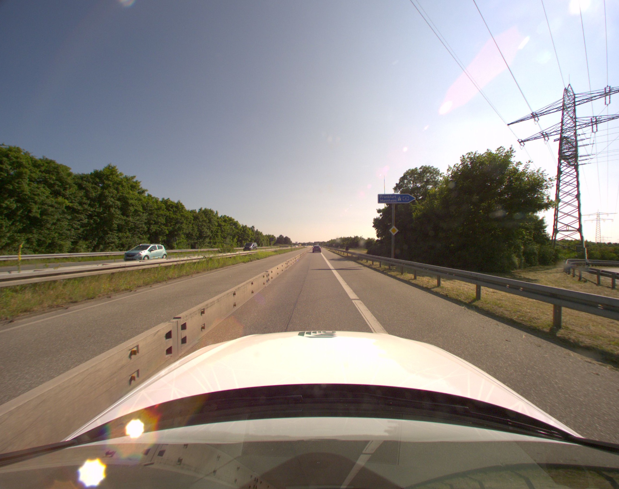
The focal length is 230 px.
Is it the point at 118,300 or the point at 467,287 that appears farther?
the point at 467,287

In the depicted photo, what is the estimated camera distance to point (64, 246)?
22.0 meters

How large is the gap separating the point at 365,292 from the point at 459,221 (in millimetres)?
17509

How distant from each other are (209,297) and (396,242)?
79.2 feet

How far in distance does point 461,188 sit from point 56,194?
4084cm

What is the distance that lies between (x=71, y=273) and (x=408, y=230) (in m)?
28.3

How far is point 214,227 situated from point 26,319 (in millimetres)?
50806

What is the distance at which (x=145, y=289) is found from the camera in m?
8.64

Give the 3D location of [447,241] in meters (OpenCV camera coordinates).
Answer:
(12.65, -0.14, 21.95)

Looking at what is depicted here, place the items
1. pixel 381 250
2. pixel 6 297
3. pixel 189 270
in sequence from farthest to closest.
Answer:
pixel 381 250
pixel 189 270
pixel 6 297

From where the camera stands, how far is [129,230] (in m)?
30.0

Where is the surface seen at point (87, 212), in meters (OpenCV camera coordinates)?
(-23.68, -3.19, 24.22)

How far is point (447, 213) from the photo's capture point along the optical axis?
21.1 meters

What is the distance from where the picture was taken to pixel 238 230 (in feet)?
240

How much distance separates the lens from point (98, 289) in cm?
725

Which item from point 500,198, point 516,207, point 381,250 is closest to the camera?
point 516,207

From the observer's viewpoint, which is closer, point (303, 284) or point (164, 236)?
point (303, 284)

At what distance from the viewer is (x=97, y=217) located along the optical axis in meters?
26.5

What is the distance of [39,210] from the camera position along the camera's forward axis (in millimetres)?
20151

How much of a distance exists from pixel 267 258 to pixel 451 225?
19.6m

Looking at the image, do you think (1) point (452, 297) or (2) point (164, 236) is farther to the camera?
(2) point (164, 236)

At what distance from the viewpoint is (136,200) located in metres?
30.6

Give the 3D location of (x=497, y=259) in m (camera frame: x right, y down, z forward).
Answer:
(14.20, 1.26, 17.90)
